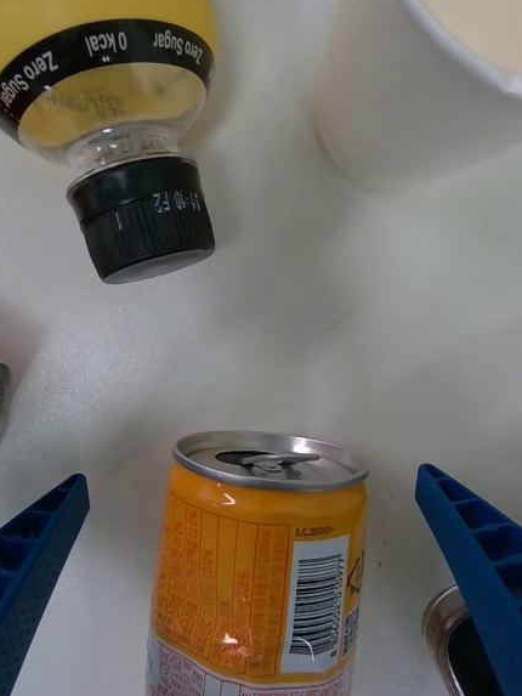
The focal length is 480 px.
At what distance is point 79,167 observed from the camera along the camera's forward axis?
109 mm

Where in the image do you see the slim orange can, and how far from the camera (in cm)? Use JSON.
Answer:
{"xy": [262, 586], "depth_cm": 10.3}

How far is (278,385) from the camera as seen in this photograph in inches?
6.09

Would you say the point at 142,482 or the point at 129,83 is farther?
the point at 142,482

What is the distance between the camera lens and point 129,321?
0.15m

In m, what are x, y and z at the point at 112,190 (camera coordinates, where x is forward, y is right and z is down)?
(0.104, -0.033, -0.035)

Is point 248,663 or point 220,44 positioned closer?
point 248,663

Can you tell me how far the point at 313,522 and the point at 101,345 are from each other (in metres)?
0.09

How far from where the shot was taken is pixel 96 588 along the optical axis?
150 mm

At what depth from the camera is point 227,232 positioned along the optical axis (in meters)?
0.15

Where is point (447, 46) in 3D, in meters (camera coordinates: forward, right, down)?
(0.073, 0.029, -0.047)

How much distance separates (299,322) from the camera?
0.15 m

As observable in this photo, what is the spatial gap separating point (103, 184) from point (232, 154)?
6.0 centimetres

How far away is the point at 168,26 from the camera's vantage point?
97 millimetres

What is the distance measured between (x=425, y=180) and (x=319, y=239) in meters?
0.04

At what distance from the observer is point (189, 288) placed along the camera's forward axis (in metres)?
0.15

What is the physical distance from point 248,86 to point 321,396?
0.338 feet
